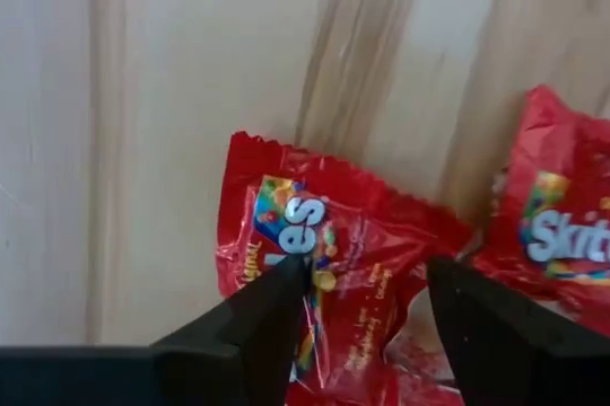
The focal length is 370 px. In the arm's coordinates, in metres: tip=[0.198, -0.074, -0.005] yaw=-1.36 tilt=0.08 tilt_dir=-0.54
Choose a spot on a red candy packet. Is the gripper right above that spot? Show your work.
Red candy packet: at (586, 246)
Spot straight below the gripper: (366, 270)
Offset right in the picture ≈ 0.062 m
Offset up in the picture ≈ 0.008 m
Picture right, in the arm's axes = (cos(yaw), sin(yaw)) = (cos(-1.36), sin(-1.36)) = (0.209, -0.978)
Picture up, in the arm's axes = (-sin(yaw), cos(yaw)) = (0.978, 0.209)
Move = offset right × picture right + offset up × picture up = 0.062 × (0.209, -0.978) + 0.008 × (0.978, 0.209) = (0.021, -0.059) m
Target = tip + move = (0.198, -0.074) + (0.021, -0.059) = (0.219, -0.133) m
Distance to move = √(0.021² + (-0.059)²) = 0.063 m
Lined up (within 0.02 m)? 0.063 ≥ 0.02, so no
